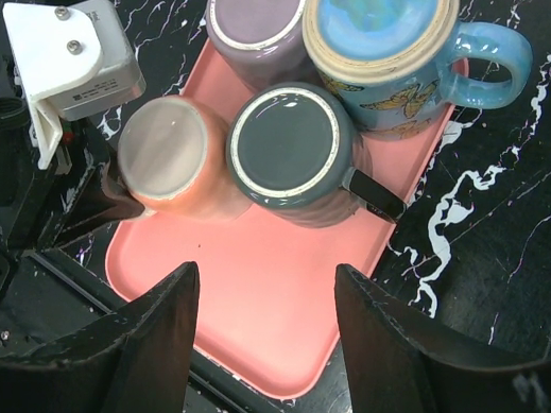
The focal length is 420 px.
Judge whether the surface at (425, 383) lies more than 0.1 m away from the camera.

No

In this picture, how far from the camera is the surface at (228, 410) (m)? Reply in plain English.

Measured from the camera, the surface at (228, 410) is 0.337 m away.

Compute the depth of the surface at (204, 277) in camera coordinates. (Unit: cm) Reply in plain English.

In camera coordinates, the surface at (204, 277) has a depth of 35.8 cm.

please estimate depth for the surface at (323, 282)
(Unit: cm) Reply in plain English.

The surface at (323, 282) lies at roughly 32.5 cm from the camera.

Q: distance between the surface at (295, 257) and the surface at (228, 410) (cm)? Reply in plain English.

The distance of the surface at (295, 257) from the surface at (228, 410) is about 13.9 cm.

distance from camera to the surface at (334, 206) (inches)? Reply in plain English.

The camera is separated from the surface at (334, 206) by 11.4 in.

